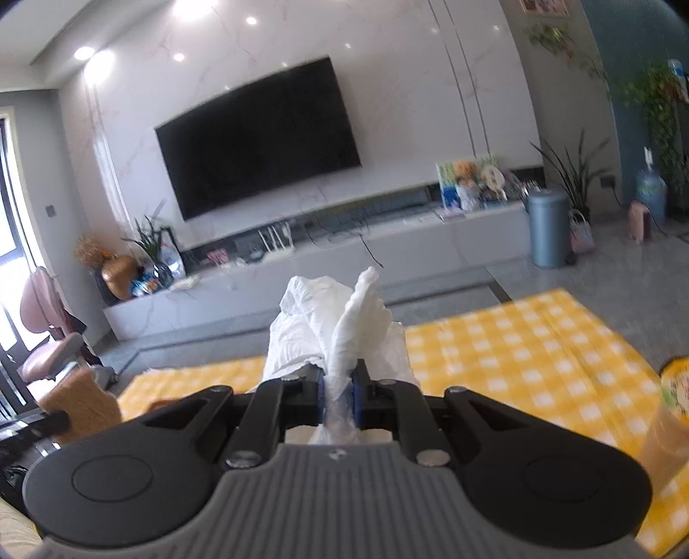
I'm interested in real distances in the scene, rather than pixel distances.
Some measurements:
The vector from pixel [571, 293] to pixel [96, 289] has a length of 10ft.
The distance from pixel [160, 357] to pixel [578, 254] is 8ft.
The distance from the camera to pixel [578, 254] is 5ft.
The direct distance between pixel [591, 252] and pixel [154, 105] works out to 9ft.
